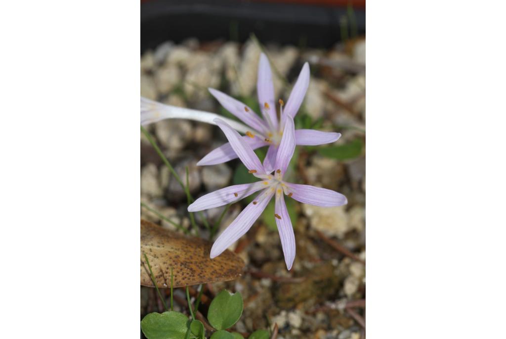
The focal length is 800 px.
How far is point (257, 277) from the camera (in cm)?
22.2
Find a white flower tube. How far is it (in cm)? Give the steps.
Position in the image: (179, 112)
Opposite edges: (141, 108), (250, 128)
Apparent span = √((250 − 141)² + (128 − 108)²) = 111 px
Real span ≈ 3.0 cm
Depth = focal length × real span ÷ apparent span = 800 × 3.0 ÷ 111 = 21.6 cm
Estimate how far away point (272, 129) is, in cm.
21.4
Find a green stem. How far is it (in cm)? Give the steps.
Position in the image: (176, 177)
Opposite edges: (143, 126), (207, 228)
Apparent span = √((207 − 143)² + (228 − 126)²) = 120 px
Real span ≈ 3.3 cm
Depth = focal length × real span ÷ apparent span = 800 × 3.3 ÷ 120 = 22.0 cm
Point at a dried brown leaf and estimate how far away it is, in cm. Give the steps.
Position in the image: (183, 259)
Opposite edges: (141, 249), (240, 273)
Apparent span = √((240 − 141)² + (273 − 249)²) = 102 px
Real span ≈ 2.6 cm
Depth = focal length × real span ÷ apparent span = 800 × 2.6 ÷ 102 = 20.4 cm
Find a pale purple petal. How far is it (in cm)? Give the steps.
Position in the image: (225, 196)
Opposite edges: (188, 209), (265, 185)
Apparent span = √((265 − 188)² + (209 − 185)²) = 81 px
Real span ≈ 2.0 cm
Depth = focal length × real span ÷ apparent span = 800 × 2.0 ÷ 81 = 19.8 cm
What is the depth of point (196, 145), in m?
0.252
